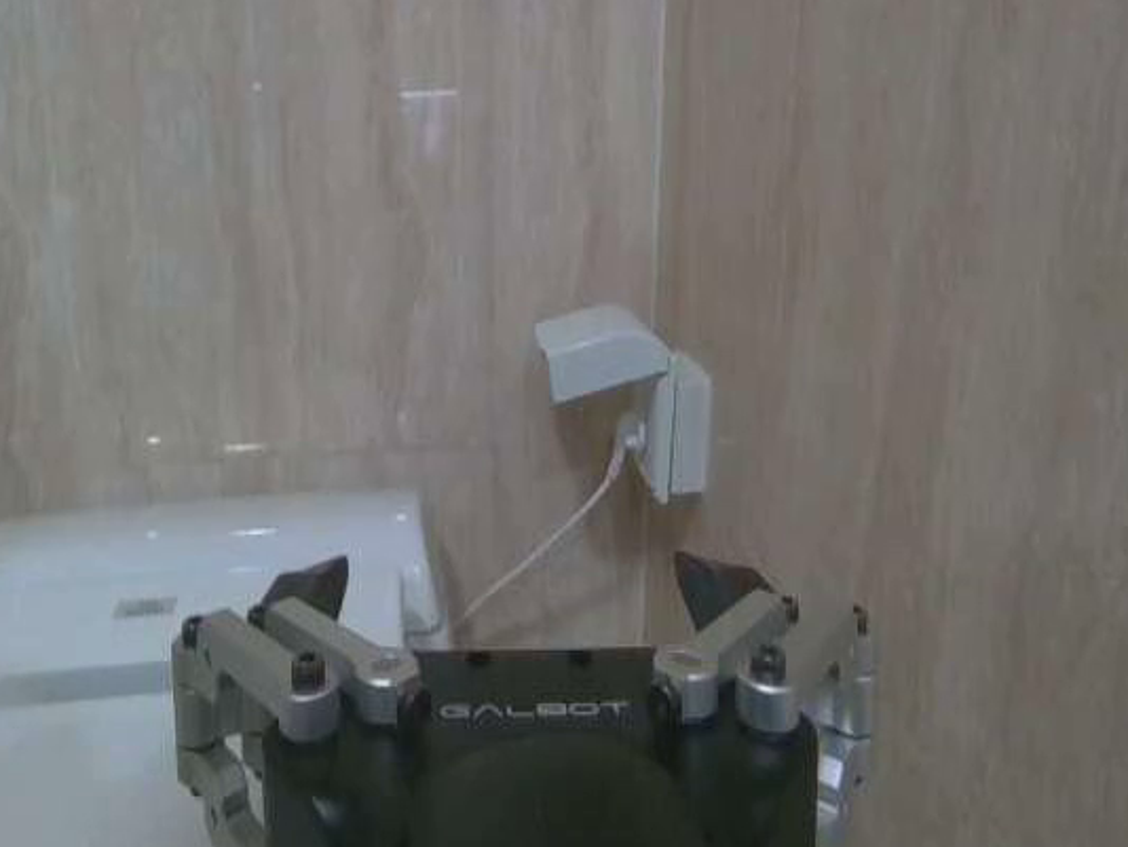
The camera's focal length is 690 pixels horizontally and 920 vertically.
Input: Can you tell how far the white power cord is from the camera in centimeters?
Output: 68.0 cm.
